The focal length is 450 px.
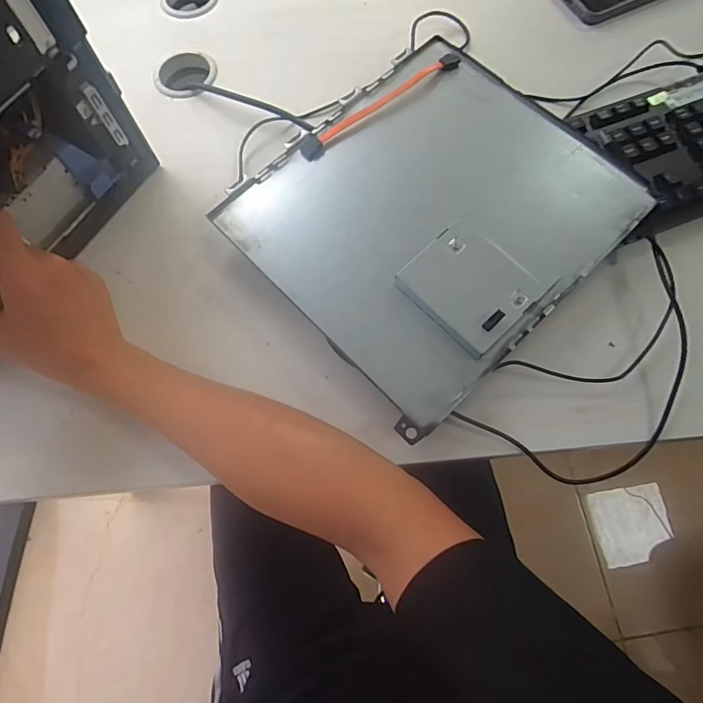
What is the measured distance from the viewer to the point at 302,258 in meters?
0.391

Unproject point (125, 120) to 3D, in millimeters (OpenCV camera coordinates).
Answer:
(-198, -203, 400)

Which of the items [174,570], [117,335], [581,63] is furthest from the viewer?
[174,570]

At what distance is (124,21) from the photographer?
1.723 ft

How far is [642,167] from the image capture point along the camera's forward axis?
41.0 cm

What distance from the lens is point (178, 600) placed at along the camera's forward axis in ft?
3.263

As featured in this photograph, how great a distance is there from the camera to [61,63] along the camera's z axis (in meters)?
0.336

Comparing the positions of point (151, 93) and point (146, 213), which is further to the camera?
point (151, 93)

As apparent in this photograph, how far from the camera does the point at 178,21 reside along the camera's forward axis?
529mm

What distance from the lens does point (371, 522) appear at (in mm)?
280

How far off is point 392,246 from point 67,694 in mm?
1168

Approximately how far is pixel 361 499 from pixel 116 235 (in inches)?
13.58

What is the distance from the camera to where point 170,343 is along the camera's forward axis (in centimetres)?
39.7

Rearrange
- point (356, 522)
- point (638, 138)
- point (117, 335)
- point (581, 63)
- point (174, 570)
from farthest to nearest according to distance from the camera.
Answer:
1. point (174, 570)
2. point (581, 63)
3. point (638, 138)
4. point (117, 335)
5. point (356, 522)

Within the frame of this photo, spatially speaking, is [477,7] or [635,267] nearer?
[635,267]

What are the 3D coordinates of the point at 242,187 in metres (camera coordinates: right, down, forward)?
(-0.098, -0.147, 0.409)

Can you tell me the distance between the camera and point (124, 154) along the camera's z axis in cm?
42.6

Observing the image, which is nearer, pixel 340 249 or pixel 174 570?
pixel 340 249

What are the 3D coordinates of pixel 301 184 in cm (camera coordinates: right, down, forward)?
(-4.5, -15.2, 41.2)

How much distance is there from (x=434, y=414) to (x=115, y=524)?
1.002 m

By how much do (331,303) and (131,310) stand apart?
0.600 feet

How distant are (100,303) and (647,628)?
1.422 metres

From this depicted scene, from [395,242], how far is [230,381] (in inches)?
7.21
